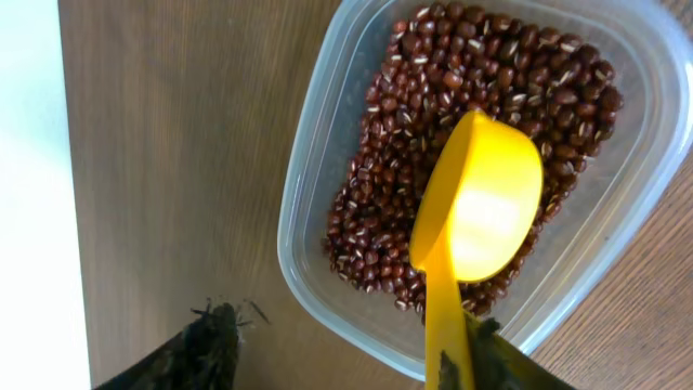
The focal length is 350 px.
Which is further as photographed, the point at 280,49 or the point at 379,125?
the point at 280,49

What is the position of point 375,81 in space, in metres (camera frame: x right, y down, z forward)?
(0.014, -0.049, 0.153)

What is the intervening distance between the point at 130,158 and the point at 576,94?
0.34m

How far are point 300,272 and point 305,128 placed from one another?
71 millimetres

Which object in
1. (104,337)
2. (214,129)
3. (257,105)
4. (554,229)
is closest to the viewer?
(554,229)

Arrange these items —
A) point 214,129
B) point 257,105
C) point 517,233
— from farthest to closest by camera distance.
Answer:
point 214,129
point 257,105
point 517,233

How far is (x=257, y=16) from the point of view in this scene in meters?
0.22

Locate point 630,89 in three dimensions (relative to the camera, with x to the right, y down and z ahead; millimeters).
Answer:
(88, -32, 106)

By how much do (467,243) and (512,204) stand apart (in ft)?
0.06

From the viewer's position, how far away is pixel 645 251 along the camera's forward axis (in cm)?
16.8

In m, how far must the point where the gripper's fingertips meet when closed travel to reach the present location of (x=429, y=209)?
0.06

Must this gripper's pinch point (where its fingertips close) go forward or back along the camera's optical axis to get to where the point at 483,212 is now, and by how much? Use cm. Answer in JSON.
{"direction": "forward", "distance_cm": 2.1}

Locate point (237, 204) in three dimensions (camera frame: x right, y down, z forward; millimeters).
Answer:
(-83, 7, 276)

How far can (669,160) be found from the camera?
0.318ft

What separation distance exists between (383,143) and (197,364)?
12.1 centimetres

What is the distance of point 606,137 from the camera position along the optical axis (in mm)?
121

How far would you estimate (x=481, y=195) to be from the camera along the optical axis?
0.376ft

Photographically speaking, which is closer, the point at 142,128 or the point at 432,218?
the point at 432,218

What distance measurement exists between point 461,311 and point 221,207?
0.24 meters

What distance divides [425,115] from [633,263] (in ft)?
0.42

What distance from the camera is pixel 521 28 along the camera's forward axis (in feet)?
0.41

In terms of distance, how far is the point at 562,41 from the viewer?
4.67 inches

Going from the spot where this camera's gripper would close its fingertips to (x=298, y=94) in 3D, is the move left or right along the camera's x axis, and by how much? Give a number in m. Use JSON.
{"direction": "left", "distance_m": 0.028}

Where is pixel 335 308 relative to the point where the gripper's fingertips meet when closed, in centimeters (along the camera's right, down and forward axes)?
(-0.4, 2.0, 7.7)

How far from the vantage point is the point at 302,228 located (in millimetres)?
169

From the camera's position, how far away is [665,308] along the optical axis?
17.2 cm

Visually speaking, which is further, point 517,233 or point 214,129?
point 214,129
